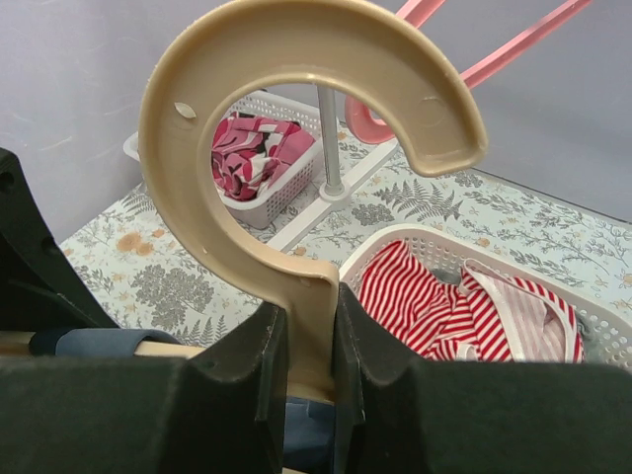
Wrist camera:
**Is the camera more than 5 centimeters away from the point at x=313, y=25? Write 1 for yes and 0 for no.**
1

**How distant is the point at x=196, y=196 from the point at x=538, y=68?**
Roughly 63.4 centimeters

**i need the depth for the point at x=331, y=372**
Roughly 12.2 centimeters

